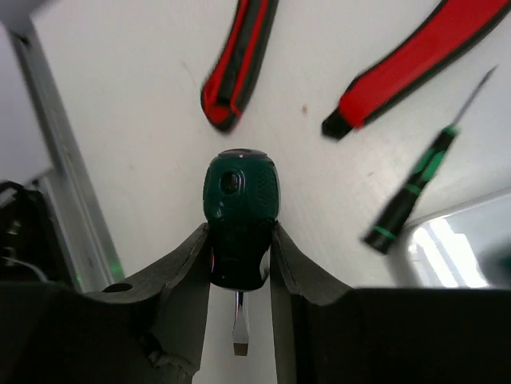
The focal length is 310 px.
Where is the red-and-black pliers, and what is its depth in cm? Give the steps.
Pixel: (227, 88)
Edge pixels: (221, 54), (259, 69)
Size in the image = √((259 − 221)² + (69 − 54)²) = 41 px
True size ≈ 3.3 cm
Depth = focal length × true size ÷ size in the image = 310 × 3.3 ÷ 41 = 25.0 cm
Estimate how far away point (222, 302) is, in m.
0.26
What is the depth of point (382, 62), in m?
0.22
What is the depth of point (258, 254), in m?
0.14
